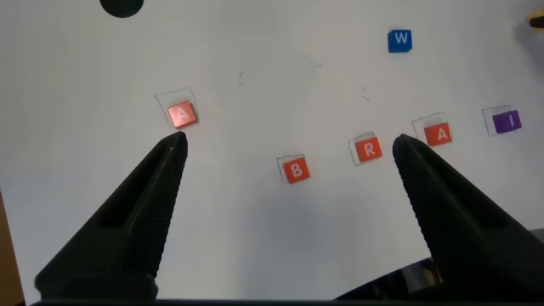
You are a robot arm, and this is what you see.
Tell me the width of the orange block at 297,173 in the real world. Use inches. Number only. 1.2
How far from the camera would you say the orange block at 297,173 is (inches)? Number only. 14.9
